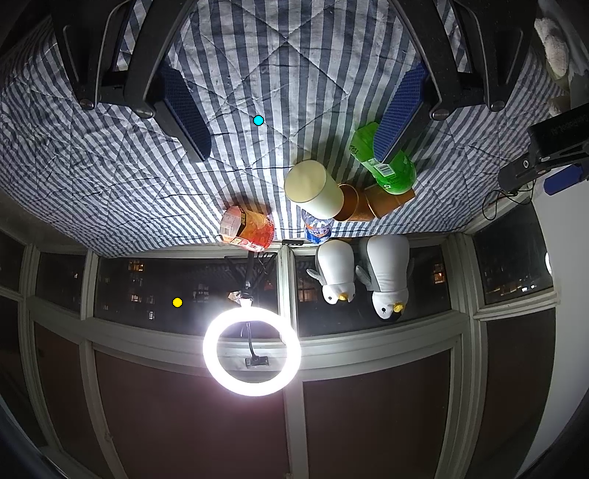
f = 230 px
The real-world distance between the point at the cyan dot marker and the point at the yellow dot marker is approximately 72.8 cm.
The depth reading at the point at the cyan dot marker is 27.1 cm.
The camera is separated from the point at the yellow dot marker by 72.1 cm.
